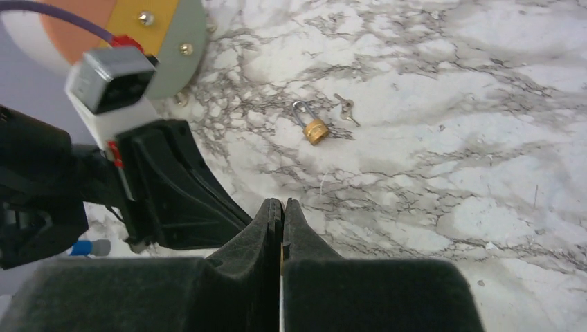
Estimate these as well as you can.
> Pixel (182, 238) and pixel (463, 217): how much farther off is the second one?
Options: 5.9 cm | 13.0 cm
5.9 cm
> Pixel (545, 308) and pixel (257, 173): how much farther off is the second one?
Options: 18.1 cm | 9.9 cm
18.1 cm
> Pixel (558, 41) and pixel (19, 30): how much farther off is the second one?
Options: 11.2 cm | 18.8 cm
11.2 cm
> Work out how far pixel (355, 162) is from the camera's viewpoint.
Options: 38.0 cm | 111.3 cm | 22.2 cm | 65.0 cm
38.0 cm
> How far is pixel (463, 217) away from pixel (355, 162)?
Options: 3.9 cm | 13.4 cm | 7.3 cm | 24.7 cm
13.4 cm
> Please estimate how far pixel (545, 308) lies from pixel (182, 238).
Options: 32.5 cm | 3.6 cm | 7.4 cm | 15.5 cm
32.5 cm
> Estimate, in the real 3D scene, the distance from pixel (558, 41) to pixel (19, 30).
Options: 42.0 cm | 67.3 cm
67.3 cm
